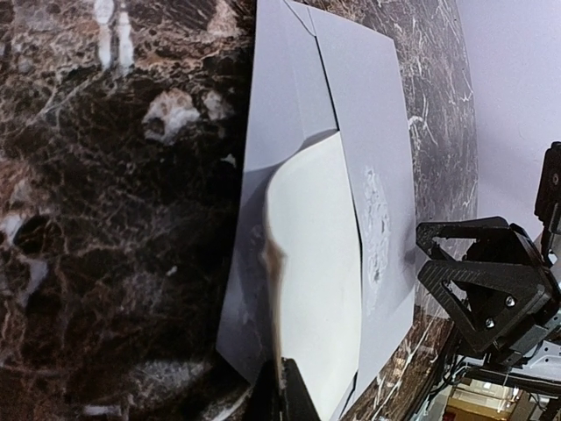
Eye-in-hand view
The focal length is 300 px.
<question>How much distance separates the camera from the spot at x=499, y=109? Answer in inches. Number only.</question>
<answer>19.1</answer>
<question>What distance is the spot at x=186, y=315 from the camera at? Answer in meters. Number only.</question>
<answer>0.079</answer>
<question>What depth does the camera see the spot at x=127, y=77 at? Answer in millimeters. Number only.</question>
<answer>62</answer>
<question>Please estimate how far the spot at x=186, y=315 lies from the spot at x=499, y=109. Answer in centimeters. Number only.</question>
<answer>69.0</answer>
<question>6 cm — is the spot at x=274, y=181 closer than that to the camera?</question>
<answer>no</answer>
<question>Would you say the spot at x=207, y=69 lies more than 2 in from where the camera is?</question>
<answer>yes</answer>
